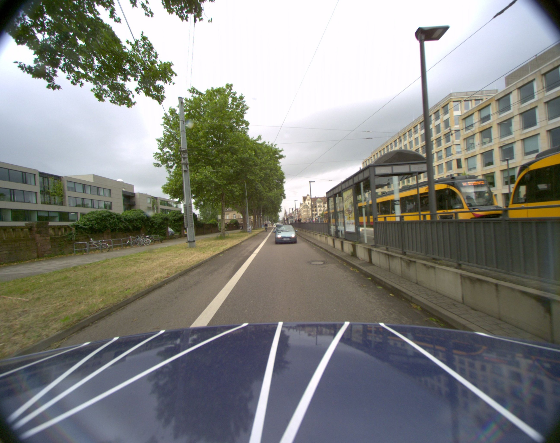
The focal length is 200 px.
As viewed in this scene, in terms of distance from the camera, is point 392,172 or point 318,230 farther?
point 318,230

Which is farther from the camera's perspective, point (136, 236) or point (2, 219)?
point (2, 219)

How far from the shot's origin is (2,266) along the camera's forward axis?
10.7 metres

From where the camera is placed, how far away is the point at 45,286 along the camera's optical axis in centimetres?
612

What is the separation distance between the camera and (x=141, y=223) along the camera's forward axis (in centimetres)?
2146

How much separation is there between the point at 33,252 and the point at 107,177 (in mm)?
67950

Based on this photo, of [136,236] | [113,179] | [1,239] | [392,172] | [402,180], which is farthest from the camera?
[113,179]

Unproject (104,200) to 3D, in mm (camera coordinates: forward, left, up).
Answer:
(57205, 51526, 6611)

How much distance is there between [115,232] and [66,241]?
14.3ft

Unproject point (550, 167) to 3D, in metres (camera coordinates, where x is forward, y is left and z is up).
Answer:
(7.70, -10.57, 2.18)

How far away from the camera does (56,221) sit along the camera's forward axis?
1734 inches

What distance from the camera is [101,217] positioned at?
16.7 meters

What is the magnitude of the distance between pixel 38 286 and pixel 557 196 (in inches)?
735

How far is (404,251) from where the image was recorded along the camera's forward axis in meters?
4.59

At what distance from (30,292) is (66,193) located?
6074 centimetres

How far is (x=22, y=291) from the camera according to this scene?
5.78 m

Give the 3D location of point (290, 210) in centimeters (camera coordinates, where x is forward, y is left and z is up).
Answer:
(4772, -219, 323)

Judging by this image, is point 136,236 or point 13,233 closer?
point 13,233

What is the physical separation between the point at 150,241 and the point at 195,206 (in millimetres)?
23427

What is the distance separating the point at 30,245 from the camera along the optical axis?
475 inches

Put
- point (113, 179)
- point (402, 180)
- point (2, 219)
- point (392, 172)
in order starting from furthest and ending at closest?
point (113, 179)
point (2, 219)
point (402, 180)
point (392, 172)

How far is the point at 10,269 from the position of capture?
1001 centimetres

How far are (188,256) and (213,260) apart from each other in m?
2.06
